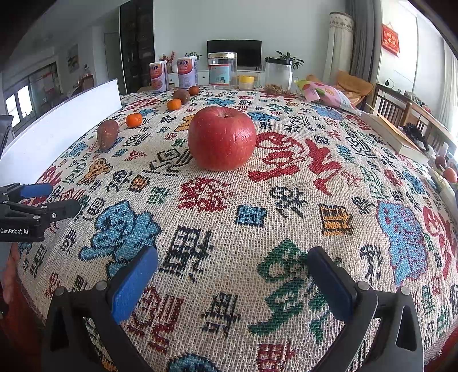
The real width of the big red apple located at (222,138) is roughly 6cm.
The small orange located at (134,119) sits 26cm from the camera.
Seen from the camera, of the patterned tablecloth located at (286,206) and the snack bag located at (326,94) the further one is the snack bag.
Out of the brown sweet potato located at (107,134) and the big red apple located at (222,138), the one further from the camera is the brown sweet potato.
